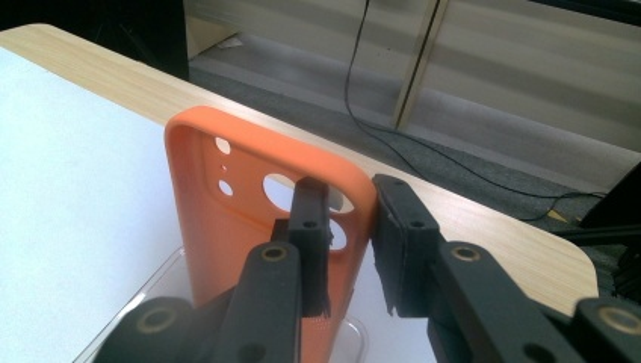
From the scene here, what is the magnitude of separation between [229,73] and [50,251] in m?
1.720

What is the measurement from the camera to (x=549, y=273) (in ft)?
0.928

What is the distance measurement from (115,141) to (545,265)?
411 mm

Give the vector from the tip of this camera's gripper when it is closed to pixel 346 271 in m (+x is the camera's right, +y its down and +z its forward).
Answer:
(-0.001, 0.020, -0.015)

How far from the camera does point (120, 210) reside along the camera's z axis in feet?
0.851

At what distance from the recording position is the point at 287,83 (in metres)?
1.738

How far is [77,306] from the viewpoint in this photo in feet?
0.676

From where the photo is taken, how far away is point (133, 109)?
38.5 centimetres

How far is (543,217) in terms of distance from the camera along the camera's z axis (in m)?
1.311

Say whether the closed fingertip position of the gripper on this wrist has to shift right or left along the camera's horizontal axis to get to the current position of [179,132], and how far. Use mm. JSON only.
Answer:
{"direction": "left", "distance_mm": 53}

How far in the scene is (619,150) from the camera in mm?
1332

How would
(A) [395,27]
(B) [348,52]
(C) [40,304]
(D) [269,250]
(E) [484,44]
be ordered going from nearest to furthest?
(D) [269,250], (C) [40,304], (E) [484,44], (A) [395,27], (B) [348,52]

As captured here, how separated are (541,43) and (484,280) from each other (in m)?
1.313

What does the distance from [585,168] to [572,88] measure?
49.2 centimetres

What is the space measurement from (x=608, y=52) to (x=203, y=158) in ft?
4.425

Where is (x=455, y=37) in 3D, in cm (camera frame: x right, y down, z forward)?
(48.5, -51.3, 116.7)

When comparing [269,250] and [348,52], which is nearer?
[269,250]

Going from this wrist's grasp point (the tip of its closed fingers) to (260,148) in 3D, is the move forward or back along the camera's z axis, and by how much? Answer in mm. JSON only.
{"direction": "back", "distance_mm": 17}

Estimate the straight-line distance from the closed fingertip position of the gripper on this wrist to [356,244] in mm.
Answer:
24

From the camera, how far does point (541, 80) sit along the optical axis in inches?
44.61

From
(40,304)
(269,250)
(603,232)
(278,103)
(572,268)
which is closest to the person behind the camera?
(269,250)

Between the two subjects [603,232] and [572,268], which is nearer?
[572,268]

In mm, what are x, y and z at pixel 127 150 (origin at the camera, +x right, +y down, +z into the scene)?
(-181, -28, 307)

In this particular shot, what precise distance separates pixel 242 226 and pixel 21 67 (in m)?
0.434

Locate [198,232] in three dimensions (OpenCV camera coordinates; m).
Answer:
(-0.054, 0.023, 0.145)

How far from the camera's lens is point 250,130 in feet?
0.324
